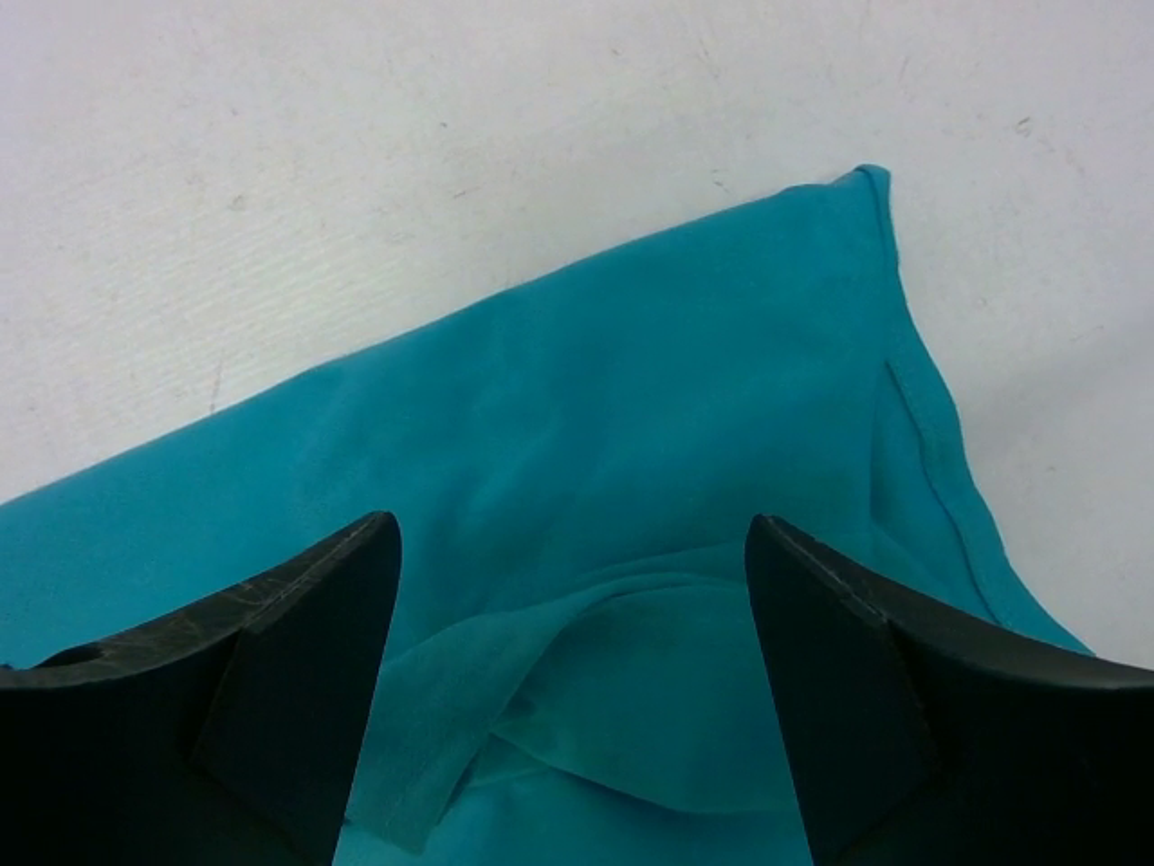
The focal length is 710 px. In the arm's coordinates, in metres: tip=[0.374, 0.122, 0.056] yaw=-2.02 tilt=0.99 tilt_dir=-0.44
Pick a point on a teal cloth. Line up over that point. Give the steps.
Teal cloth: pixel (574, 442)
Going straight down, the gripper lands at: (565, 520)
Offset right in the picture ≈ 0.002 m
Offset up in the picture ≈ 0.021 m
Picture right, in the arm's axes = (cos(yaw), sin(yaw)) = (cos(-2.02), sin(-2.02)) = (-0.434, -0.901)
Picture up, in the arm's axes = (-sin(yaw), cos(yaw)) = (0.901, -0.434)
Move = offset right · picture right + offset up · picture up = 0.002 · (-0.434, -0.901) + 0.021 · (0.901, -0.434) = (0.018, -0.011) m
Goal = tip + move = (0.374, 0.122) + (0.018, -0.011) = (0.392, 0.111) m
Distance to move = √(0.018² + (-0.011)²) = 0.021 m
Lined up already (within 0.02 m)? 0.021 ≥ 0.02, so no
